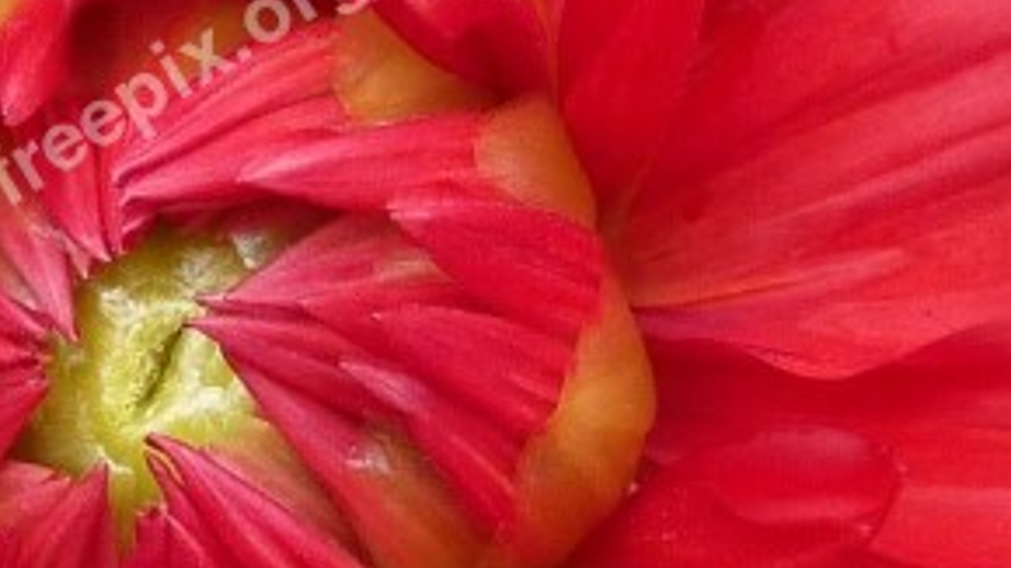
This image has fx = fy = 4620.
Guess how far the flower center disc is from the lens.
approx. 0.221 m
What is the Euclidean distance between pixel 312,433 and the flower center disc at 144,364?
approx. 0.010 m
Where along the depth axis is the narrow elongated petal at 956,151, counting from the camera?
approx. 0.213 m
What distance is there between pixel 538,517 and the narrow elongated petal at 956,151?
approx. 0.026 m
